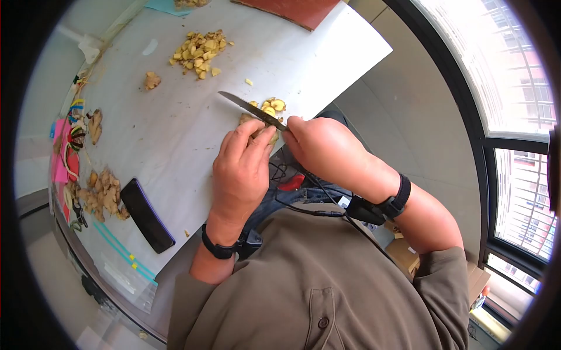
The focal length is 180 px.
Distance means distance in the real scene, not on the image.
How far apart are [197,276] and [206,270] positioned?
0.032 metres

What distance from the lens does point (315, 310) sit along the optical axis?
14.6 centimetres

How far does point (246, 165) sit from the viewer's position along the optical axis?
0.222 meters

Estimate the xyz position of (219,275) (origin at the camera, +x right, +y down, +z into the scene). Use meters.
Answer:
(-0.134, 0.203, 0.287)

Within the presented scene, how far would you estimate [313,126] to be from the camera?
0.777 ft

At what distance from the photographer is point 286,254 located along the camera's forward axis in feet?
0.877

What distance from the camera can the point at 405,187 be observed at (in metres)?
0.213

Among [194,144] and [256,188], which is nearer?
[256,188]

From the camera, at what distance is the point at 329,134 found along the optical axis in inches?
9.06

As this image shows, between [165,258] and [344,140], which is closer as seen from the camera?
[344,140]

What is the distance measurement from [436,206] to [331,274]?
7.47 inches

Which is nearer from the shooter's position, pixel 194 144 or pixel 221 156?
pixel 221 156

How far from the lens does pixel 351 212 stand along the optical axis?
0.267 m

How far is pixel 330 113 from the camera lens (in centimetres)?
58.8

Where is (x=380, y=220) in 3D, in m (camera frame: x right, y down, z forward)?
(0.155, 0.082, 0.266)

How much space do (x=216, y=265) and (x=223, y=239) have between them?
2.75 inches

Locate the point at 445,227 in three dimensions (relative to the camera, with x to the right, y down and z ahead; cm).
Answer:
(24.8, 8.8, 19.2)

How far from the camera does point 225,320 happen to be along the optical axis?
0.157 meters

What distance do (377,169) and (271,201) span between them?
14.36 inches

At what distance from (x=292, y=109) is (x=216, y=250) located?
27.9cm

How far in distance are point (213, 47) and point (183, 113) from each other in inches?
5.31
